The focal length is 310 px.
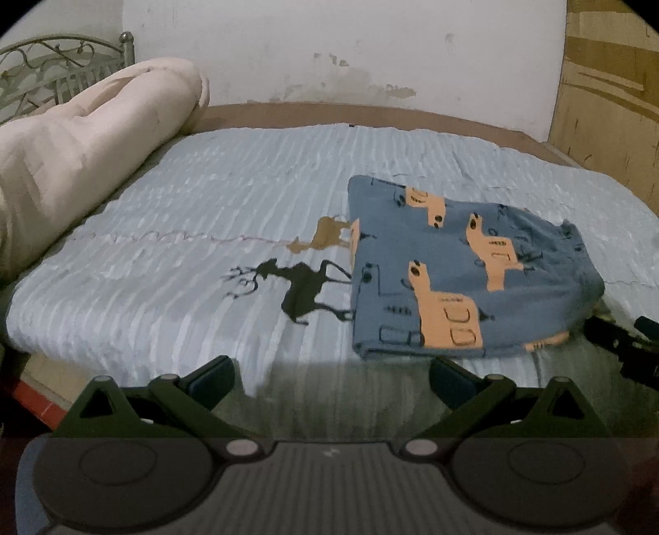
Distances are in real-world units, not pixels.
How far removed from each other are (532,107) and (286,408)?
1.707 meters

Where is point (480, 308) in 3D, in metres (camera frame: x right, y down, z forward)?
(0.093, 0.014, 0.175)

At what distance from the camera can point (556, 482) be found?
37 mm

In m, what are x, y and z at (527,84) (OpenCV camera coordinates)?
(0.963, -0.995, 1.027)

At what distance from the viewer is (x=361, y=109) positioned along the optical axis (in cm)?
113.4

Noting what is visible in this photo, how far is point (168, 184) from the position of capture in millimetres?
403

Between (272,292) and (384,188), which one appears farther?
(384,188)

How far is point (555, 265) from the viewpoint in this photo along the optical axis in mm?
201

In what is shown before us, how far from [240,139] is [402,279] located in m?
0.527

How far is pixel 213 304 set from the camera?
186mm

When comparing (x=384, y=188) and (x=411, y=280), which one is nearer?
(x=411, y=280)

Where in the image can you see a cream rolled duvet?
(74, 152)

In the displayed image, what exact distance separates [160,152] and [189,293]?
53.5cm

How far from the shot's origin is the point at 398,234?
0.762 feet

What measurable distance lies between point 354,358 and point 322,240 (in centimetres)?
13.0

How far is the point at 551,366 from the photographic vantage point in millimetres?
153

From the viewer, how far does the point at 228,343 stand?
163mm

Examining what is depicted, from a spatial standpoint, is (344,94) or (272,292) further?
(344,94)
